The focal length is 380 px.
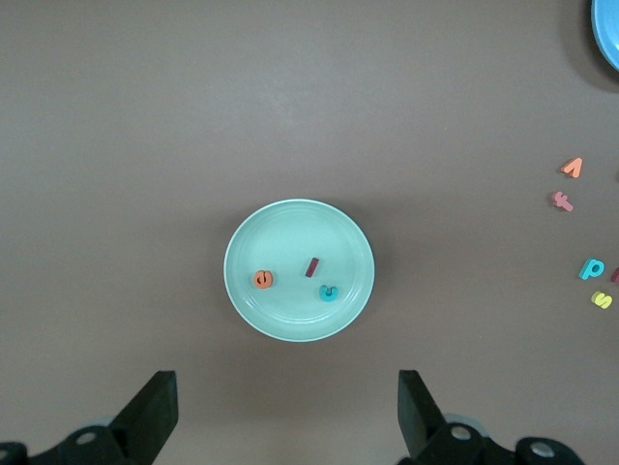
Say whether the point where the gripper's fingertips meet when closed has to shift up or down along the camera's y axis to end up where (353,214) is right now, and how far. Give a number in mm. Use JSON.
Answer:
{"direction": "up", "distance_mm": 92}

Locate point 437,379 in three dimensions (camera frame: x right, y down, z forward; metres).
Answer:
(0.189, 0.215, 0.565)

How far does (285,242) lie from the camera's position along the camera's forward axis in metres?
0.504

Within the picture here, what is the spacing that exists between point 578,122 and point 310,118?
1.140 ft

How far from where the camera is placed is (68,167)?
1.563ft

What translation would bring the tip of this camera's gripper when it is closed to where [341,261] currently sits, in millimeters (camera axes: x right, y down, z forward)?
(50, -29, 346)

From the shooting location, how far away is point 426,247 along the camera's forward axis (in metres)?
0.515

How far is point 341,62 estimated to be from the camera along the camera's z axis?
0.457 meters

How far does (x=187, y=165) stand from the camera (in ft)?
1.577

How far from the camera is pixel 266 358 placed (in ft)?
1.798

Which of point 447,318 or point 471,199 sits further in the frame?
point 447,318

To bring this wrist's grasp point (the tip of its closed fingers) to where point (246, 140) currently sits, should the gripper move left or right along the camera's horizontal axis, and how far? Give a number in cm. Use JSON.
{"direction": "left", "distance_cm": 7.4}

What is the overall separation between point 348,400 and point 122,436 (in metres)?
0.507

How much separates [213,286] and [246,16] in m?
0.344

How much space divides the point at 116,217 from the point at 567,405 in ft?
2.380

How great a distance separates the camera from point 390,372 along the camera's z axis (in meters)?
0.559

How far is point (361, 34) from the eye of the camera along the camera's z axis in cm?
45.0

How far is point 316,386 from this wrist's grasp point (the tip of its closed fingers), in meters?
0.429

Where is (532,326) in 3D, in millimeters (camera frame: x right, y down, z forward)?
(324, 133, 548)

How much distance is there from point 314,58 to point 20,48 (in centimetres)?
35.0

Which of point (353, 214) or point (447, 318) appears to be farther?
point (447, 318)

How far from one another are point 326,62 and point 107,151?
297mm

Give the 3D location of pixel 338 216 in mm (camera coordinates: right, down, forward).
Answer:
(33, -26, 482)

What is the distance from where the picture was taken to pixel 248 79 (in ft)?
1.505
